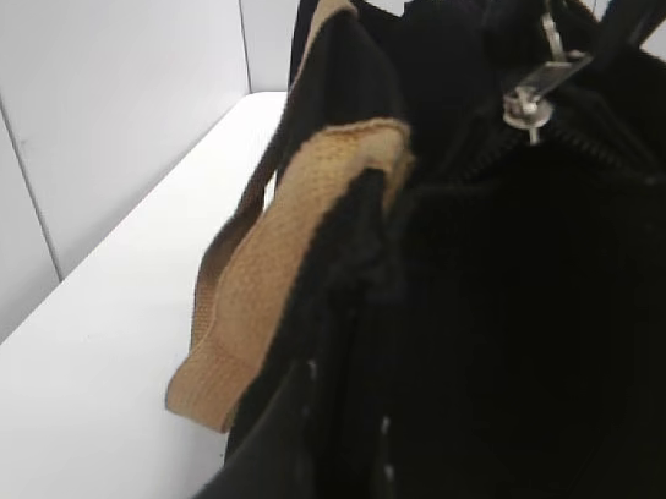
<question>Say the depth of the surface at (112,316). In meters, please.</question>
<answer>~0.282 meters.</answer>
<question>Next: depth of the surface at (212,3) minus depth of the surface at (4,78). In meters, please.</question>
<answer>~0.190 meters.</answer>
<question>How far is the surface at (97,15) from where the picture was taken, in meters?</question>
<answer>~0.332 meters.</answer>
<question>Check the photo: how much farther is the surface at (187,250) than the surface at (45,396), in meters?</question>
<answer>~0.087 meters.</answer>
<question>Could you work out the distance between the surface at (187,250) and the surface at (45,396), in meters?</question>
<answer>~0.111 meters.</answer>
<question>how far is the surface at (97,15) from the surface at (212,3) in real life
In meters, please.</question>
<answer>~0.150 meters.</answer>
